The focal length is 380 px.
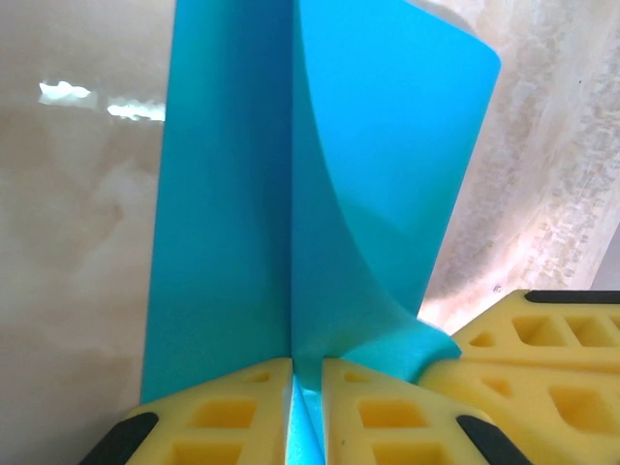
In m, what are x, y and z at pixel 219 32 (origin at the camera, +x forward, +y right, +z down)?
(0.053, -0.012, -0.029)

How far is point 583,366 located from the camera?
77 millimetres

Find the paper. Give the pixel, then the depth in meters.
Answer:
(368, 145), 0.083 meters

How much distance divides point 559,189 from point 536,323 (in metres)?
0.162

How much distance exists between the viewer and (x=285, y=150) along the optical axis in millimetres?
69

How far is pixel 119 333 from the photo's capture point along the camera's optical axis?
0.060 meters

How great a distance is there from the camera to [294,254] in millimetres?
79

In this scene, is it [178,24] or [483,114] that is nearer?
[178,24]

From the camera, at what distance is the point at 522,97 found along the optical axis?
0.136 m

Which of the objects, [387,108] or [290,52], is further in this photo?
[387,108]

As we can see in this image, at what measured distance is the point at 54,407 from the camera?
0.057 m

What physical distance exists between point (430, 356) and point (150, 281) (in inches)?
2.23

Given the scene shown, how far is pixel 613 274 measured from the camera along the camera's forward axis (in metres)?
0.561

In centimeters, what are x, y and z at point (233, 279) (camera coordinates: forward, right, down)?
(7.1, -1.3, 0.8)

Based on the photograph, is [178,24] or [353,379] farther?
[353,379]

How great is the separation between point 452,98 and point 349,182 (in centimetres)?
4.1

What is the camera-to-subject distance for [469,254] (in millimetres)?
154

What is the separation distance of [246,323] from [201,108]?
0.042 m
